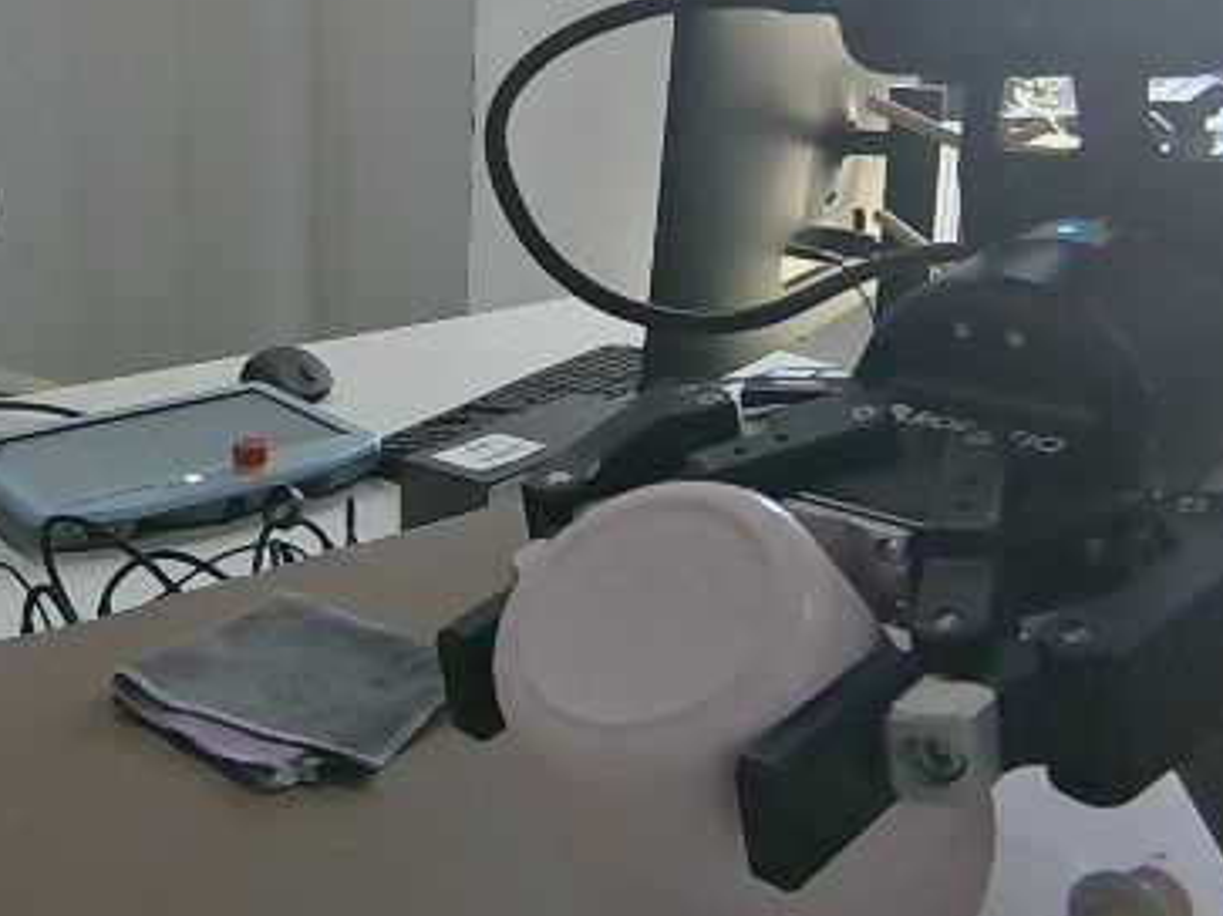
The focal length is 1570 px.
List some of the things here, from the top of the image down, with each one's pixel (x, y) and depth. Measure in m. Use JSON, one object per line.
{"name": "black computer mouse", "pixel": [288, 368], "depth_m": 1.528}
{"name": "black keyboard", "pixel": [611, 372], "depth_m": 1.553}
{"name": "gray cloth", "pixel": [294, 688], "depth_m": 0.699}

